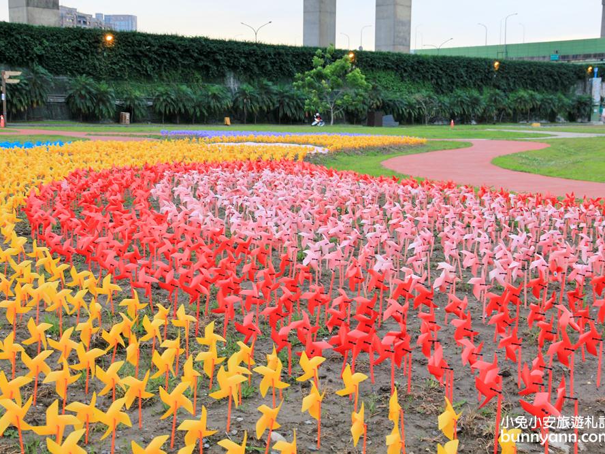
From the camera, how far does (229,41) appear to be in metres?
44.1

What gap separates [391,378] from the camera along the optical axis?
3.25 meters

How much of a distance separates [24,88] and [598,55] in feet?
219

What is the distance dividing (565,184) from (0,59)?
32.8 meters

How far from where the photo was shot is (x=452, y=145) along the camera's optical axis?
2289 cm

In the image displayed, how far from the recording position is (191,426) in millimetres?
2387

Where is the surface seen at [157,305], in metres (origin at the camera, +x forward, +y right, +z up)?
(4.49, -0.96, -0.52)

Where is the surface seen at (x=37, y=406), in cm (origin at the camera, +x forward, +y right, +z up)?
(308, -121, -82)

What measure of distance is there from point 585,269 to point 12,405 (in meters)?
3.69

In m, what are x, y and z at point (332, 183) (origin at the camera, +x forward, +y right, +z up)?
(8.69, 0.38, 0.56)

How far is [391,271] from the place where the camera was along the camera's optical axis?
471 cm

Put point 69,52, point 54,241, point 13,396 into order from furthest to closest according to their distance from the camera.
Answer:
point 69,52
point 54,241
point 13,396

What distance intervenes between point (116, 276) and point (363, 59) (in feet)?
151

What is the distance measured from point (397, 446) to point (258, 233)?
346 cm

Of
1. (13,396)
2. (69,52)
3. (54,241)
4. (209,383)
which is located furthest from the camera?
(69,52)

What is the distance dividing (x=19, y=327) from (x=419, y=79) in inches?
1966

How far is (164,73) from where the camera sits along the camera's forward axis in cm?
4203

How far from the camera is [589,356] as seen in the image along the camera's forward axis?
3818 mm

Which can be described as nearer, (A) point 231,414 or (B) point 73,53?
(A) point 231,414

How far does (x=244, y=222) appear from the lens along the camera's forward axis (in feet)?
18.9

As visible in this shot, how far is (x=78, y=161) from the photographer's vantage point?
446 inches

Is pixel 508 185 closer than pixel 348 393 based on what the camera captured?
No

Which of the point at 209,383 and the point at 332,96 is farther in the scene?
the point at 332,96
